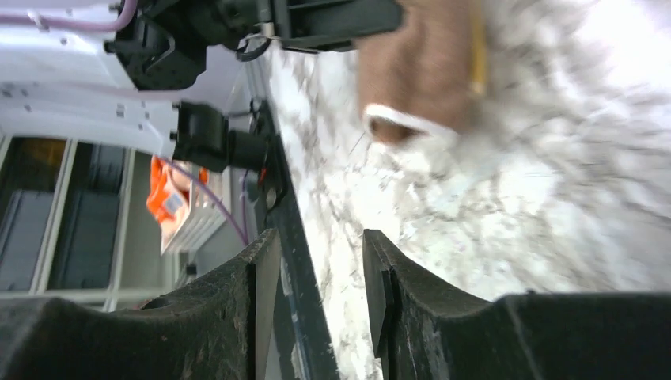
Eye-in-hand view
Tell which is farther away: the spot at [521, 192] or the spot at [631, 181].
the spot at [521, 192]

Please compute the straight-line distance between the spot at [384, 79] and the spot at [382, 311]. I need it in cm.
15.0 centimetres

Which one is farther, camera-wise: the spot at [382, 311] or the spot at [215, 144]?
the spot at [215, 144]

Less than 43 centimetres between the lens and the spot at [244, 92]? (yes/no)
no

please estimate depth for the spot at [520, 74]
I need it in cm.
22.8 centimetres

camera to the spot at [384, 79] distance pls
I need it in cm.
20.6 centimetres

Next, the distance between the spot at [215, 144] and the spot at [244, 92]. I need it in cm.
26.3 centimetres

